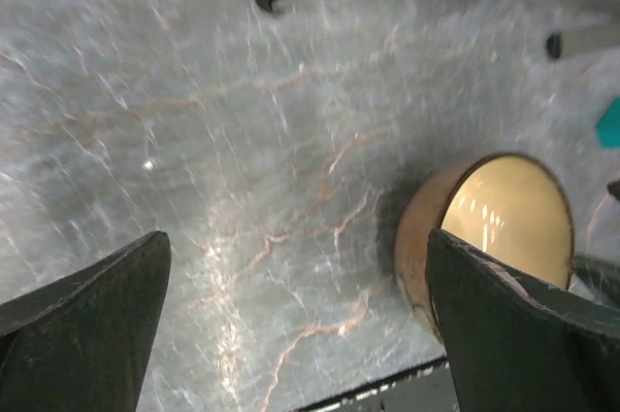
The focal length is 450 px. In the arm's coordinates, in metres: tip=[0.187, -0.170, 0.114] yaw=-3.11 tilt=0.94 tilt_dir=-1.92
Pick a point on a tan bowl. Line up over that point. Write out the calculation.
Tan bowl: at (493, 199)
Going straight down, the gripper lands at: (207, 214)
Gap right in the picture: about 0.184 m
Gap up in the picture: about 0.003 m
Picture right, in the arm's axes = (cos(yaw), sin(yaw)) = (cos(-3.11), sin(-3.11)) = (-1.000, -0.032)
Picture up, in the arm's axes = (-sin(yaw), cos(yaw)) = (0.032, -1.000)
Move = gap right * picture right + gap up * picture up = 0.184 * (-1.000, -0.032) + 0.003 * (0.032, -1.000) = (-0.184, -0.009) m
New position = tip + move = (0.187, -0.170) + (-0.184, -0.009) = (0.003, -0.179) m
Distance to move = sqrt((-0.184)^2 + (-0.009)^2) = 0.184 m
Lined up before the move (within 0.02 m)? 0.184 >= 0.02, so no
